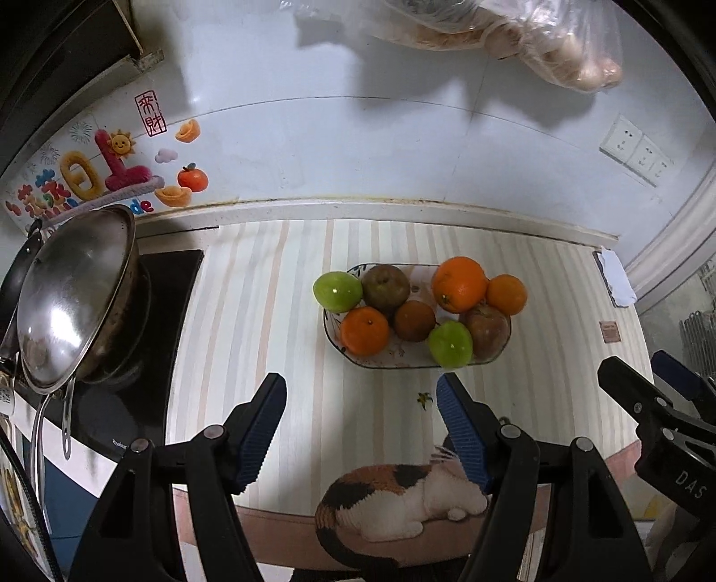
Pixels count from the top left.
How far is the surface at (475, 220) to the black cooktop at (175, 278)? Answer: approximately 57.1 centimetres
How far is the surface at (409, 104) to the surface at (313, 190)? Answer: approximately 21.7 centimetres
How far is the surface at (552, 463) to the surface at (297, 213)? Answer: approximately 48.9 centimetres
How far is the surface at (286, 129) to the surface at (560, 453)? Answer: approximately 43.2 centimetres
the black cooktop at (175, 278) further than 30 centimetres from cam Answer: yes
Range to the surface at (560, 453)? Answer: approximately 6.1 centimetres
